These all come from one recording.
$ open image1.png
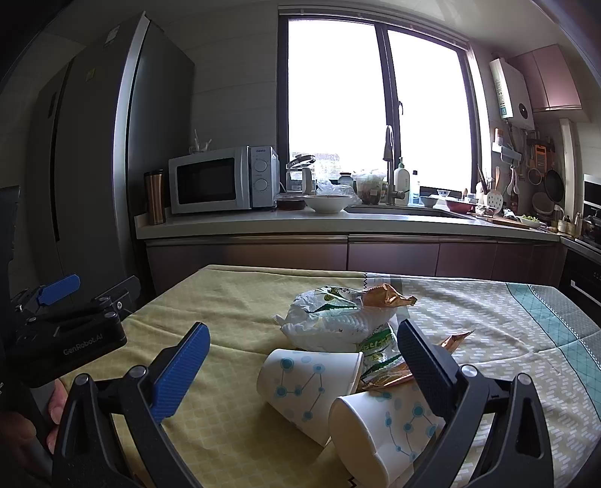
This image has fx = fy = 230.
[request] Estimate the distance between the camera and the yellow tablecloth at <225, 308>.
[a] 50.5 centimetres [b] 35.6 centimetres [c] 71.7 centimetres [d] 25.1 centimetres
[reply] b
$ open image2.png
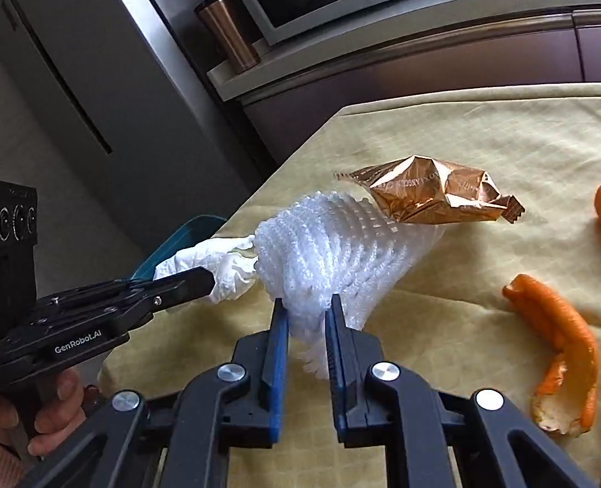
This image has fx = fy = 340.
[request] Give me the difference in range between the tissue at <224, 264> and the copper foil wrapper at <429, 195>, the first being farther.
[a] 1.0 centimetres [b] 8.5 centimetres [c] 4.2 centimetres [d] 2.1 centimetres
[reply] b
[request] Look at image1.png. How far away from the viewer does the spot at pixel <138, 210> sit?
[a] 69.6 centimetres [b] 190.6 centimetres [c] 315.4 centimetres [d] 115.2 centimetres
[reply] a
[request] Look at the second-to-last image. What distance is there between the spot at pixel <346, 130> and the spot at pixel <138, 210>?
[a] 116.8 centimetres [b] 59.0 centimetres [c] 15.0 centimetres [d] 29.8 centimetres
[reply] a
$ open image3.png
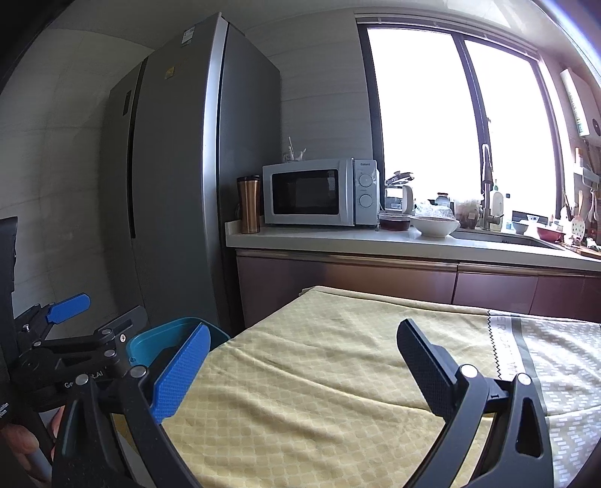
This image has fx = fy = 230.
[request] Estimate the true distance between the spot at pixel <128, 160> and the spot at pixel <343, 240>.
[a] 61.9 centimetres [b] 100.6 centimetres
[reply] b
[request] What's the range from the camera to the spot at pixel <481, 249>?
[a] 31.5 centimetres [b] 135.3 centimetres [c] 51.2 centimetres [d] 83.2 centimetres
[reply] c
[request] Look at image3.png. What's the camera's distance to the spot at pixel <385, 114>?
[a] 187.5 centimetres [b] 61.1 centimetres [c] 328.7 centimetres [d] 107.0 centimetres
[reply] d
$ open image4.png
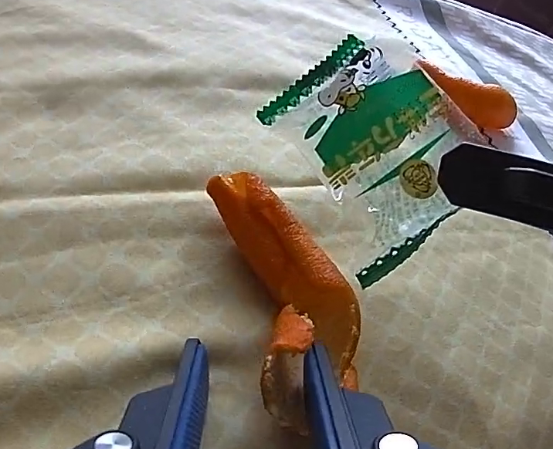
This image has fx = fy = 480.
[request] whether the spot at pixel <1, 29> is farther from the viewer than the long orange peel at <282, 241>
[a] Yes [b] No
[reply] a
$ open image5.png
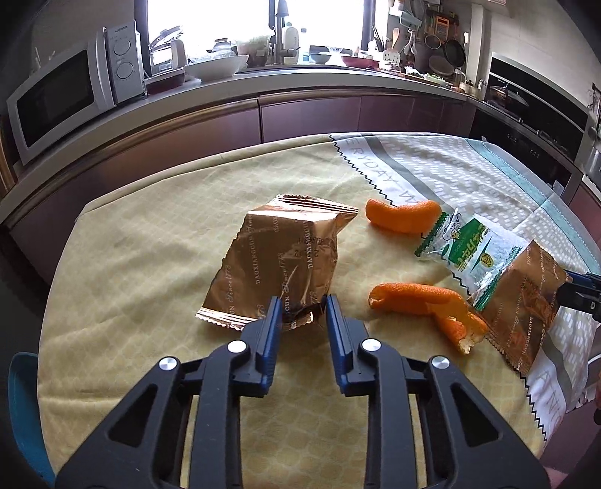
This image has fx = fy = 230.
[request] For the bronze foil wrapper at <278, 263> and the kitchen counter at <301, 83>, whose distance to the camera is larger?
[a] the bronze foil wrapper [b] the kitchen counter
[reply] b
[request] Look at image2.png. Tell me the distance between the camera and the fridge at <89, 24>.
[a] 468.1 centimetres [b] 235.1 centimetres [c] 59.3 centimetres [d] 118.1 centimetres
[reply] c
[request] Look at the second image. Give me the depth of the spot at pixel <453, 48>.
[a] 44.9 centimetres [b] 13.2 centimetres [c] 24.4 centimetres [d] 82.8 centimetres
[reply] a
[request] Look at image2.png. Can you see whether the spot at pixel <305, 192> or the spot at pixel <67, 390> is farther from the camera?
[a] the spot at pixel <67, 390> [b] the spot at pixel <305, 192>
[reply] b
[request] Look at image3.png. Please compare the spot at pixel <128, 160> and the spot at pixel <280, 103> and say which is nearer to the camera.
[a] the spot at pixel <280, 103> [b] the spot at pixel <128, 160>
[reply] b
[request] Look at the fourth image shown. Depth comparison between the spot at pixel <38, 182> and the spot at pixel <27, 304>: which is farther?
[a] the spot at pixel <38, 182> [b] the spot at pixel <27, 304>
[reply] a
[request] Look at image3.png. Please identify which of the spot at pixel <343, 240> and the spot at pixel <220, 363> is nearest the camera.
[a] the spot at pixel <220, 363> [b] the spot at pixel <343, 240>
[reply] a
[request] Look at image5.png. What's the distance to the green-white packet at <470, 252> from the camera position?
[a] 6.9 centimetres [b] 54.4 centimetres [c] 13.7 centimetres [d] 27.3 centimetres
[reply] c
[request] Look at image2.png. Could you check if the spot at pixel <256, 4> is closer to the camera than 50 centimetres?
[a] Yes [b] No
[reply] b
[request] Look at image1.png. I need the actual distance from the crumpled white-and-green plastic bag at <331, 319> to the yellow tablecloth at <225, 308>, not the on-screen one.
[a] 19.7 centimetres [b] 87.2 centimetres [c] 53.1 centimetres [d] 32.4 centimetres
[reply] a
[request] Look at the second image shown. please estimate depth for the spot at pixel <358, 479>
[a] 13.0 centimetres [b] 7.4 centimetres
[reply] a
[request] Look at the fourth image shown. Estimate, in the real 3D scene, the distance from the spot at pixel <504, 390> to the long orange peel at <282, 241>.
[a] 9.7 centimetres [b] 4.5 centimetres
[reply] a
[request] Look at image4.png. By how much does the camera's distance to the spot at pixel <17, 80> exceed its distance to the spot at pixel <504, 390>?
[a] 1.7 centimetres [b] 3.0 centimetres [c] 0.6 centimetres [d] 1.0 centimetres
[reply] b
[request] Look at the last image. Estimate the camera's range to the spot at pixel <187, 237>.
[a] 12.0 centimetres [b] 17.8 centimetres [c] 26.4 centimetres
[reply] b
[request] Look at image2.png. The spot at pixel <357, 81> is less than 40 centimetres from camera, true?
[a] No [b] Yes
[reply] a
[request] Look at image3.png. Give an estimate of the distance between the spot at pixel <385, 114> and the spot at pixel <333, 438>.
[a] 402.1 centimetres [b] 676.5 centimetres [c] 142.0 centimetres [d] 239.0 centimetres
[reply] c
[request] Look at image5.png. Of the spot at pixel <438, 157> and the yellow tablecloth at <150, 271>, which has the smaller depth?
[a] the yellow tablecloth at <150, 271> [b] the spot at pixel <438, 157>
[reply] a
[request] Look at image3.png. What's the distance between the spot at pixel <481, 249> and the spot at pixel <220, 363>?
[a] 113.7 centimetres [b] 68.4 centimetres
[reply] b
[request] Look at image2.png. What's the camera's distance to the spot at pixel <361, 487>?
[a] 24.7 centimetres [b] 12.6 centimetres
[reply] b
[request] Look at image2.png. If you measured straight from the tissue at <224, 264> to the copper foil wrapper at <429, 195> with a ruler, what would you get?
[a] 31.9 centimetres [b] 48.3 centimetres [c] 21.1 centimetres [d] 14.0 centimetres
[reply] d
